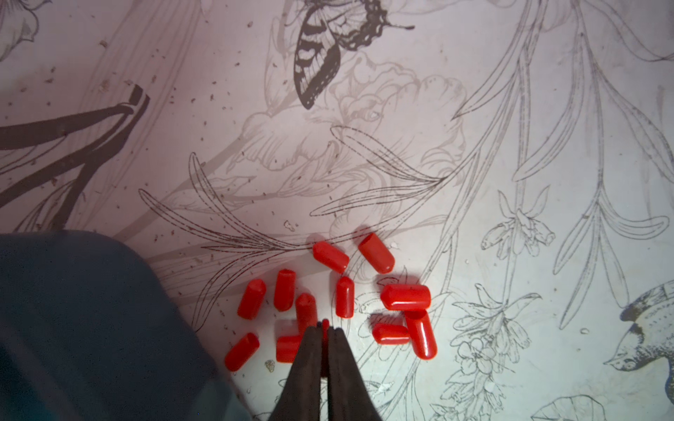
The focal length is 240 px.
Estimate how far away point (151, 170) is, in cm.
11.0
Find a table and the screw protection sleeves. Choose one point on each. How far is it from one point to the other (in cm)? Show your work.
Table: pixel (474, 109), depth: about 11.8 cm
Screw protection sleeves: pixel (344, 296), depth: about 11.4 cm
Difference in the image plane: about 10.8 cm
Depth difference = 11.8 - 11.4 = 0.4 cm
Straight-line distance = sqrt(difference in the image plane^2 + depth difference^2) = sqrt(10.8^2 + 0.4^2) = 10.8 cm
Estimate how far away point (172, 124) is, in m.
0.11
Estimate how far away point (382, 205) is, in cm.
11.8
